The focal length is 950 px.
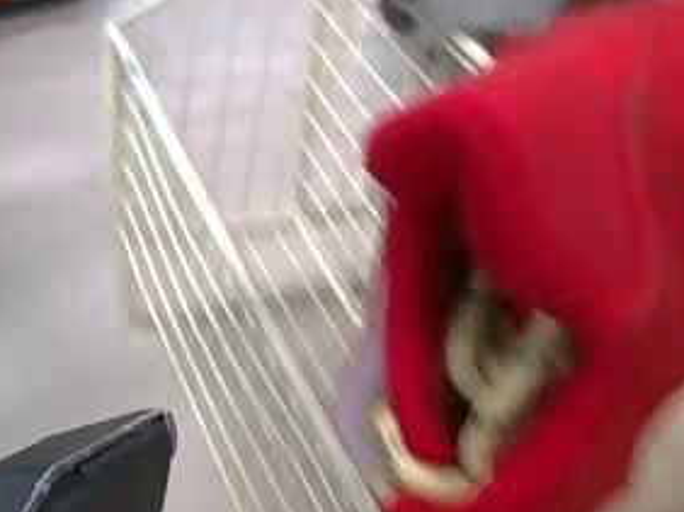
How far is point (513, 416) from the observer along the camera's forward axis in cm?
13.4

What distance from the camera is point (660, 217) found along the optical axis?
112 millimetres

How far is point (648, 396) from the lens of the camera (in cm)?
11.9

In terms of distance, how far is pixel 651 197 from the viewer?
11.2 centimetres

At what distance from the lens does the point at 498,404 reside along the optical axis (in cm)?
13.5

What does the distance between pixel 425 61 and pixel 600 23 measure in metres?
0.125

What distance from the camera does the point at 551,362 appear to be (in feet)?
0.422

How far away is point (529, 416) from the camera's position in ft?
0.432

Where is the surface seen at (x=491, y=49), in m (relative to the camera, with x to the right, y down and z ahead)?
(0.036, -0.049, 0.228)

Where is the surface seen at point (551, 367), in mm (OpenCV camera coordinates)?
(29, 16, 129)

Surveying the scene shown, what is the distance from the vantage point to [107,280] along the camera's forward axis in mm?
335

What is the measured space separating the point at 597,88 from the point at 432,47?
4.98 inches

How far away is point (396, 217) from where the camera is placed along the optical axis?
0.458 ft

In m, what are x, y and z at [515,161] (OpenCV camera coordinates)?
(0.021, -0.011, 0.113)
